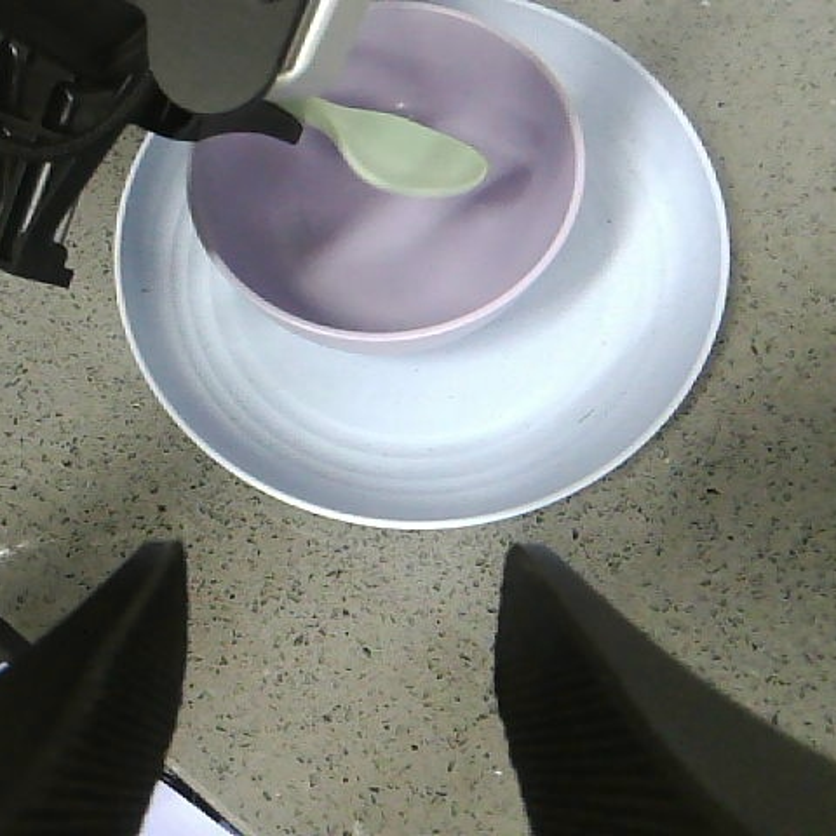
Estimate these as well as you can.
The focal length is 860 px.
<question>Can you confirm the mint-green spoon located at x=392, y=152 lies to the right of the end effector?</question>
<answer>yes</answer>
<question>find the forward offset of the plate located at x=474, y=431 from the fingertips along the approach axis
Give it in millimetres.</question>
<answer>185 mm</answer>
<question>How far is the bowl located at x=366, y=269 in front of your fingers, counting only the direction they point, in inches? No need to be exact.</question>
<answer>9 in</answer>
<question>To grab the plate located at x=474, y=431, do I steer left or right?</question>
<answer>right</answer>
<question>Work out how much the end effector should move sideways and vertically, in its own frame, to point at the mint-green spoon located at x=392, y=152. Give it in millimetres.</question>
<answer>right 18 mm, then up 41 mm</answer>
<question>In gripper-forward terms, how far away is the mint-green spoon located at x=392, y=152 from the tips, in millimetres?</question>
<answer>202 mm</answer>
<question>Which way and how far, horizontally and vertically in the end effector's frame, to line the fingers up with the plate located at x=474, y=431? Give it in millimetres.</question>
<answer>right 49 mm, then down 56 mm</answer>
